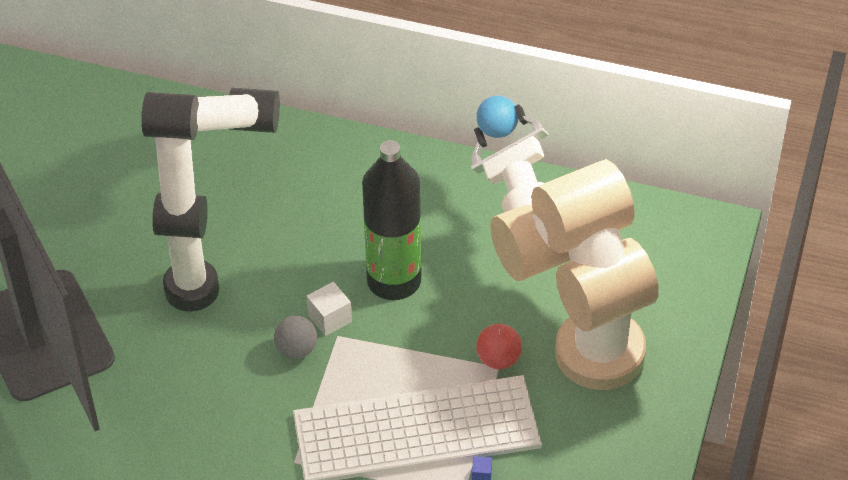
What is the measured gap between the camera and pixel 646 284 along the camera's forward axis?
2.868 metres

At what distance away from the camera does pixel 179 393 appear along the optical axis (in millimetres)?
2996

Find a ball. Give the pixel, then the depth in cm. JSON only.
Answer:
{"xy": [497, 116], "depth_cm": 303.4}

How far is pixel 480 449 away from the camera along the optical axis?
2909 millimetres

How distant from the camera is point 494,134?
10.011 ft

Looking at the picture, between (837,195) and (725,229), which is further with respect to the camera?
(837,195)

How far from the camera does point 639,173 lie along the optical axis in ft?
10.805

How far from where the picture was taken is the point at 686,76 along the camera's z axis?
4.448 m

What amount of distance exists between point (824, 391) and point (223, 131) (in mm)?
1349

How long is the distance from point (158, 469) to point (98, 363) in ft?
0.717

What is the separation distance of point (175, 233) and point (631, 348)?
2.363ft

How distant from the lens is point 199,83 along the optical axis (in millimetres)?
3461

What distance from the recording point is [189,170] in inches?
114.53

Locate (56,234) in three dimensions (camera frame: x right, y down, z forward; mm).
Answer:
(-604, -9, 3205)

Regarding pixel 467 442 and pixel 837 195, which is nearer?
pixel 467 442

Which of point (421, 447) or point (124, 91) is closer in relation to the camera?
point (421, 447)

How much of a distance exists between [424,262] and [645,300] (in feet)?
1.419

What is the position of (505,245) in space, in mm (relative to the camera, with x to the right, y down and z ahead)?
(123, 8, 2938)
